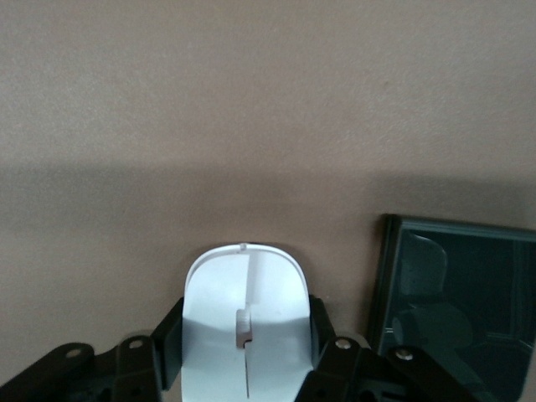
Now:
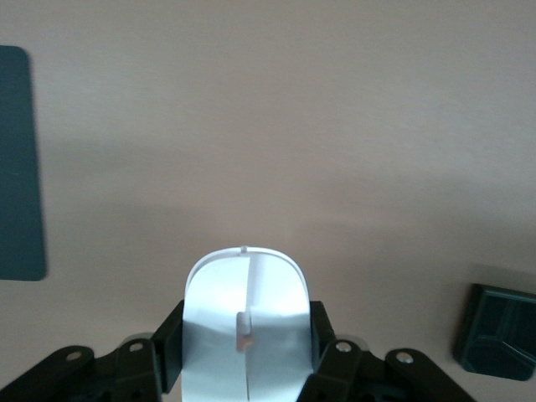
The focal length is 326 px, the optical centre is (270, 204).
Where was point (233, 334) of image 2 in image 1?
moved
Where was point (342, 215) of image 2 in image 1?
[79, 86]
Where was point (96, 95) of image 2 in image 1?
out of view
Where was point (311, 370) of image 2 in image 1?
moved
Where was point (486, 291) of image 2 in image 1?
[402, 222]
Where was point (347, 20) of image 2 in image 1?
out of view
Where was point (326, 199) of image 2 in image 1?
[37, 52]
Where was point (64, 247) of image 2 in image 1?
out of view
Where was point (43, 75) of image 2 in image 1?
out of view
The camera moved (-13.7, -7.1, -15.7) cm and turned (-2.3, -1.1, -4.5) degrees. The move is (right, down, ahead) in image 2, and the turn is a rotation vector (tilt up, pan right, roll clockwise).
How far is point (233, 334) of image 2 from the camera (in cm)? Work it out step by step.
Match in image 1: it moved, so can't triangulate
Depth ≈ 13.5 cm
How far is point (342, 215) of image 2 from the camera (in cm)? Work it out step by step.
Match in image 1: (79, 86)
Lens distortion: small
With the camera's turn undone = (79, 86) rotated by (2.3, 1.1, 4.5) degrees = (95, 58)
Disparity in x = 95 − 342 = -247 px
Pixels from centre = 95 − 270 = -175 px
Depth = (focal length × move right − pixels from centre × move ahead) ÷ disparity = (326 × (-13.7) − (-175) × (-15.7)) ÷ (-247) = (-4466.2 − 2747.5) ÷ (-247) = -7213.7 ÷ (-247) = 29.2 cm
